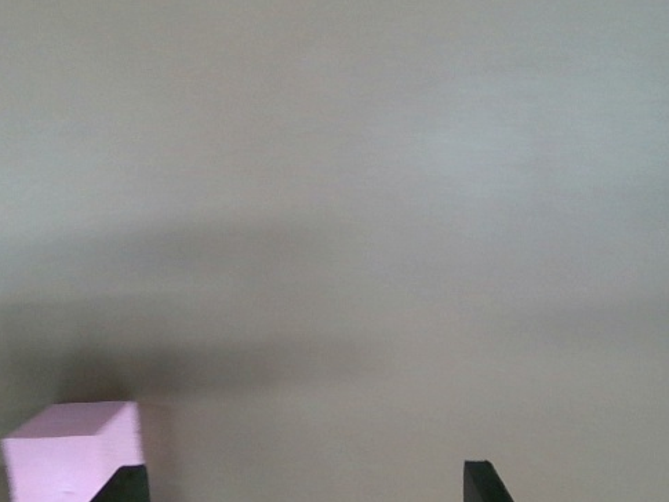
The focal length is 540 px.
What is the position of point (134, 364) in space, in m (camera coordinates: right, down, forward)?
(-0.148, 0.085, 0.394)

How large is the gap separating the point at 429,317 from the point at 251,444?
0.542 ft

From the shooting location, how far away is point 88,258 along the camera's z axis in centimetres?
38.6

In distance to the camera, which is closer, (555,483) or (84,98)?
(84,98)

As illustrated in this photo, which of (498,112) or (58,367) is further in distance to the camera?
(58,367)

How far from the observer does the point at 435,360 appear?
0.390 m

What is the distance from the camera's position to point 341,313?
15.25 inches

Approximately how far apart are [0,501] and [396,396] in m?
0.319

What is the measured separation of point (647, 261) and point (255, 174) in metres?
0.288

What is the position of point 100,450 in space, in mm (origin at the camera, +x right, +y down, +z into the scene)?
(-153, 130, 343)

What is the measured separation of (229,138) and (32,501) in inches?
10.77

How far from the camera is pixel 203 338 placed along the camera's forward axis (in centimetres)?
39.1

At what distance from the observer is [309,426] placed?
39.7 centimetres

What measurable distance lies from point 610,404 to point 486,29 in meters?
0.287

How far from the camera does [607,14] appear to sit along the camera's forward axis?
36.2 cm

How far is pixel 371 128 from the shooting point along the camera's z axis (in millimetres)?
373

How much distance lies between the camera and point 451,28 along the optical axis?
1.198ft

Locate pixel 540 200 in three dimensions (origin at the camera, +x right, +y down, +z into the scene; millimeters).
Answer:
(145, -35, 376)

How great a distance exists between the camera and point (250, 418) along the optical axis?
1.302 ft

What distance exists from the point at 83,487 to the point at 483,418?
282 mm
